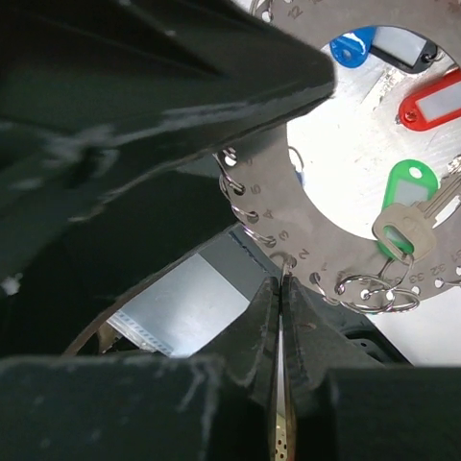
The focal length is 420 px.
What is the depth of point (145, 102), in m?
0.090
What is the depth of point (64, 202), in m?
0.087
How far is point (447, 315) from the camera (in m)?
0.328
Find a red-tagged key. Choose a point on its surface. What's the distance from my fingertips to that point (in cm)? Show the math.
Where the fingertips would meet: at (281, 283), depth ≈ 14.9 cm
Red-tagged key: at (444, 101), depth ≈ 21.0 cm
Forward = object depth - fingertip depth = 21.0 - 14.9 = 6.1 cm
Right of the fingertips ≈ 8.2 cm
Down from the fingertips ≈ -8.5 cm
Straight-line distance = sqrt(forward^2 + right^2 + down^2) = sqrt(6.1^2 + 8.2^2 + (-8.5)^2) = 13.3 cm
